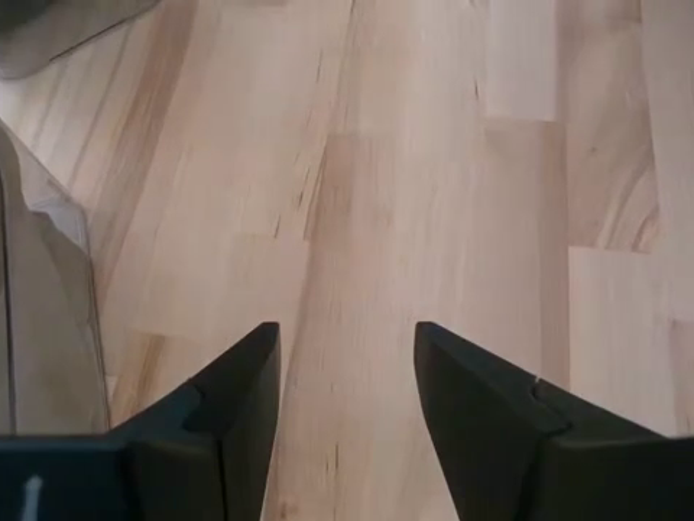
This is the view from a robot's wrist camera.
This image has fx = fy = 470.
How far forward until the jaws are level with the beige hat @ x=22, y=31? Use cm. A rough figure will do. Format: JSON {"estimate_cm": 29}
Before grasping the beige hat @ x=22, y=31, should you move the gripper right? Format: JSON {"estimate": false}
